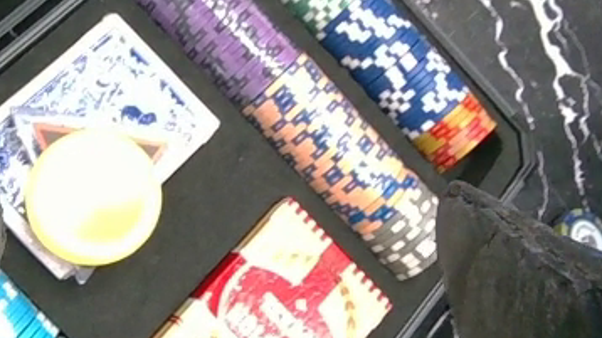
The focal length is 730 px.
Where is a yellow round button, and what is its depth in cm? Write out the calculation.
Position in the image: (96, 189)
Edge pixels: (26, 197), (160, 197)
Apparent size = 160 - 26 = 134 px
Physical size ≈ 4.9 cm
Depth = focal length * physical size / apparent size = 730 * 4.9 / 134 = 26.7 cm
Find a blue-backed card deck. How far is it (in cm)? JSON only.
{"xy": [110, 84], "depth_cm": 29.5}
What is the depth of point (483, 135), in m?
0.334
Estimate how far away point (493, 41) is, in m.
0.431
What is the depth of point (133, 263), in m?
0.288
